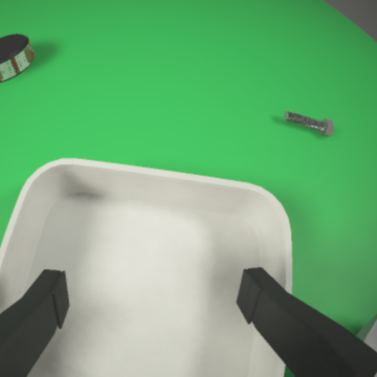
Estimate how far from the lens the tray at pixel (143, 269) is.
Around 17.3 centimetres.
In this image, which is closer: pixel (139, 187) or the can at pixel (4, 59)?
Pixel (139, 187), by the look of it.
What distance is there between the bolt at pixel (311, 123) and the tray at pixel (143, 269)?
roughly 23.2 centimetres
What's the depth to the bolt at pixel (311, 123)?
About 26.4 centimetres from the camera.
